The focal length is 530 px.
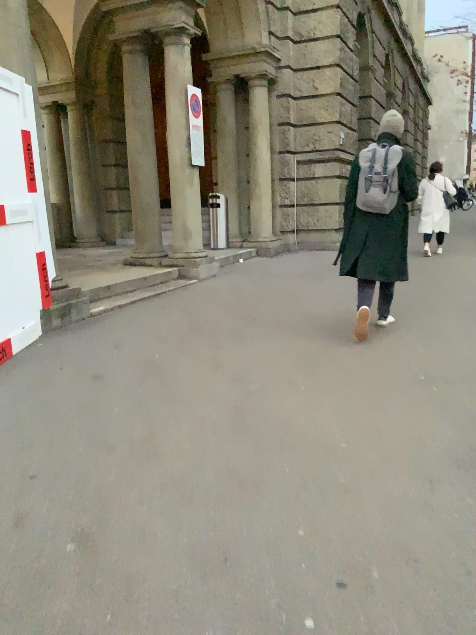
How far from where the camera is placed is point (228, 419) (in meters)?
2.85

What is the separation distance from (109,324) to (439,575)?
372cm

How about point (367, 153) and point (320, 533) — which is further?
point (367, 153)

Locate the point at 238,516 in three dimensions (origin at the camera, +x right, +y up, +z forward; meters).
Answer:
(0.00, -0.78, 1.99)

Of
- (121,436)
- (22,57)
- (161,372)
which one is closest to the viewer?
(121,436)

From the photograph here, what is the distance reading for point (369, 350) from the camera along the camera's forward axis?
4027 mm

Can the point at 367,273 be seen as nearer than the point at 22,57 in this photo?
Yes

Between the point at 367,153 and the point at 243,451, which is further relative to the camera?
the point at 367,153

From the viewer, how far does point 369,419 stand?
9.25 feet

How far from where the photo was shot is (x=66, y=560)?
175 centimetres

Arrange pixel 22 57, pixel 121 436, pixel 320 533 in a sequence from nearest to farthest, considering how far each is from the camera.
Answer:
pixel 320 533 → pixel 121 436 → pixel 22 57

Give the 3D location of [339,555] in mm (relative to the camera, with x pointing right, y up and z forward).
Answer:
(343, -818, 1758)

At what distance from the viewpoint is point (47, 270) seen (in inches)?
181

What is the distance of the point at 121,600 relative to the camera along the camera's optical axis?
1588 millimetres

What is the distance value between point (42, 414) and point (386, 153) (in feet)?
10.1

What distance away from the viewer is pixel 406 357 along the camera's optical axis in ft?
12.6

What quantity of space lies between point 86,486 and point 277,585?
949 mm

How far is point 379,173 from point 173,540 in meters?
3.21

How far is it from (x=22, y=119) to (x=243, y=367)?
2.64 meters

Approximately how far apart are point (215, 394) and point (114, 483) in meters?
1.07

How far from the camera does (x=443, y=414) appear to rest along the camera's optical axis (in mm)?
2873

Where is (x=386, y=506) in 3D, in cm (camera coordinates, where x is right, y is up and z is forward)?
(58, -75, 203)

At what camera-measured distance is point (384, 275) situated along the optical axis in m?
4.27
